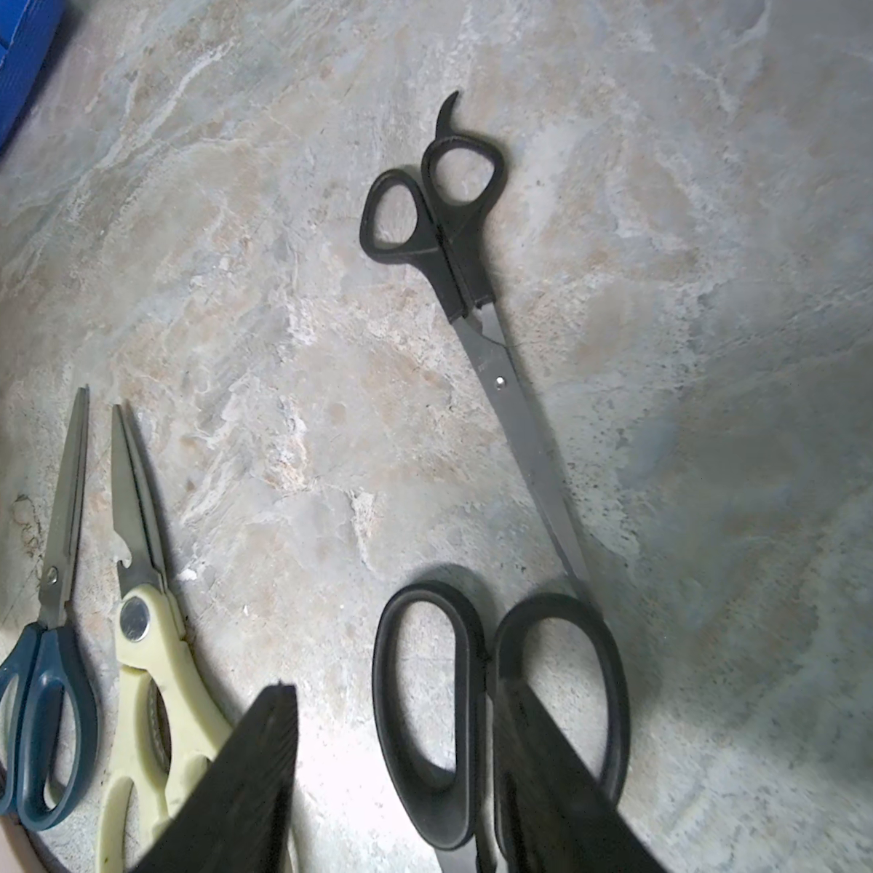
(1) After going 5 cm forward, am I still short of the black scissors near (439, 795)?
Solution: no
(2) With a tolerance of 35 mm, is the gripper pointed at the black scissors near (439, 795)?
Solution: no
